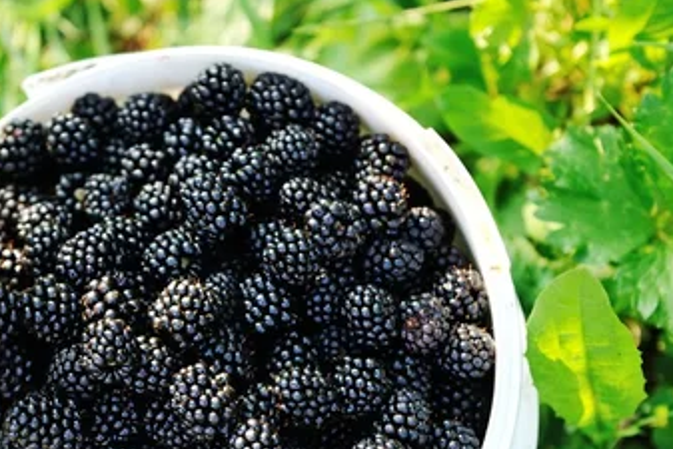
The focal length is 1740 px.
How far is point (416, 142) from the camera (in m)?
0.64
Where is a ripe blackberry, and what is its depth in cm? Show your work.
Location: (44, 426)
Edges: (6, 420), (82, 434)
Apparent size = √((82 - 6)² + (434 - 420)²) = 77 px
Actual size ≈ 2.7 cm
Distance from the camera = focal length · actual size / apparent size = 1740 · 2.7 / 77 = 61.0 cm
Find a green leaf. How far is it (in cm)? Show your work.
Location: (584, 356)
Edges: (560, 276), (608, 434)
Apparent size = √((608 - 560)² + (434 - 276)²) = 165 px
Actual size ≈ 6.0 cm
Distance from the camera = focal length · actual size / apparent size = 1740 · 6.0 / 165 = 63.3 cm
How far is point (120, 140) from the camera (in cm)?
66.6
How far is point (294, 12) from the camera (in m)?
0.82
